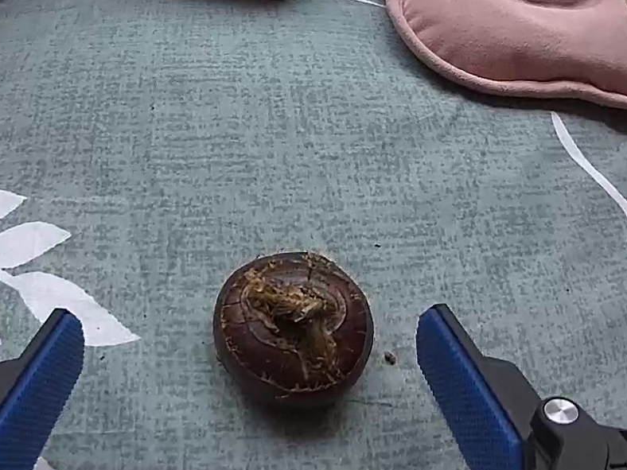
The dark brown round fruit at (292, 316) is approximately 4.0 centimetres in width.
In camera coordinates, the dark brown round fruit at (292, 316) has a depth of 11.2 centimetres.
